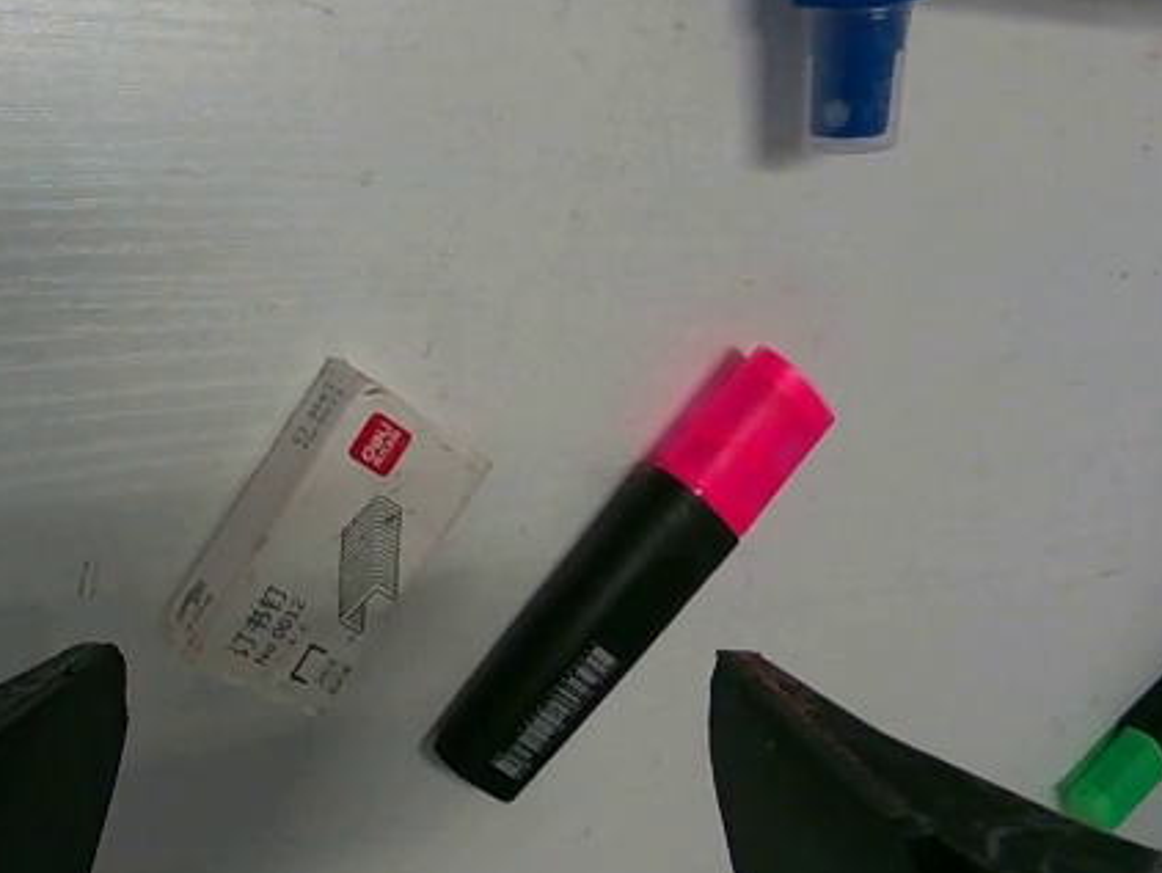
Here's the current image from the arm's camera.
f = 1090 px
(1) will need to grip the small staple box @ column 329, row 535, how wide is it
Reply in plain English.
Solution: In reality, the small staple box @ column 329, row 535 is 3 centimeters wide.
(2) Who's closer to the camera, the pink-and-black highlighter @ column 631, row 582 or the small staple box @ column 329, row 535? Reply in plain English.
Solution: From the camera's viewpoint, the closer of the pink-and-black highlighter @ column 631, row 582 and the small staple box @ column 329, row 535 is the small staple box.
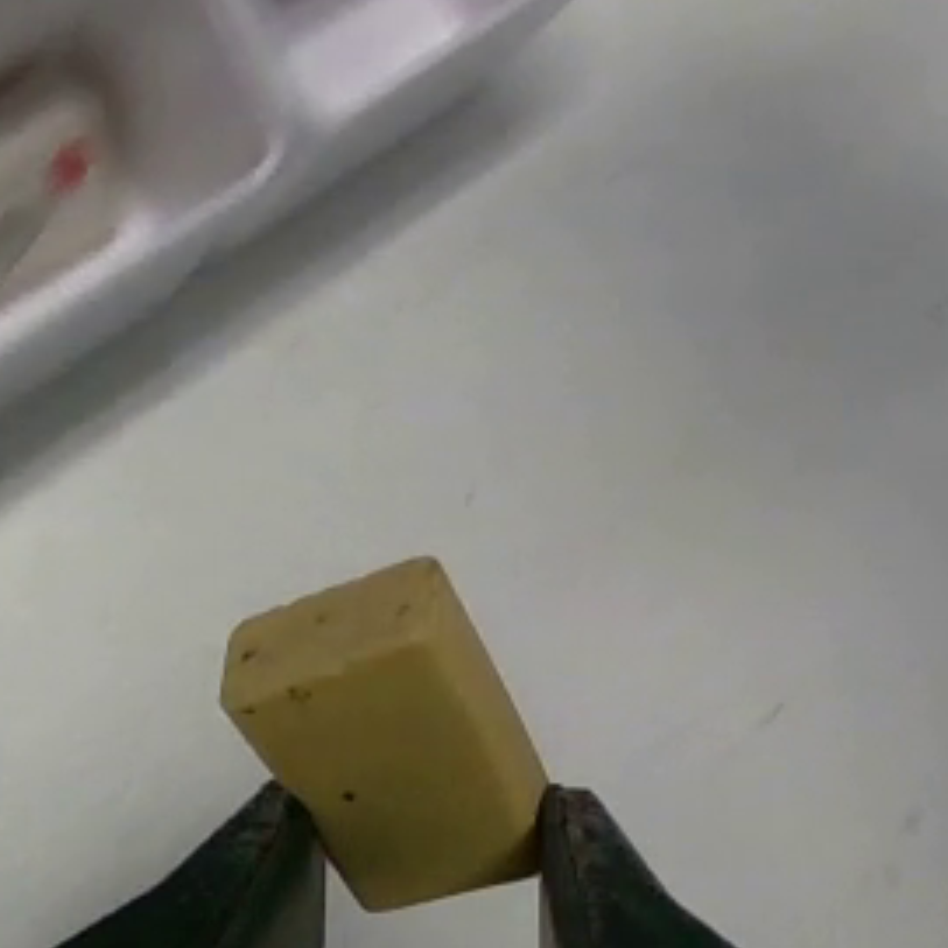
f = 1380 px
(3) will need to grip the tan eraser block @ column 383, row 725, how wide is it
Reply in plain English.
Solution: In reality, the tan eraser block @ column 383, row 725 is 2 centimeters wide.
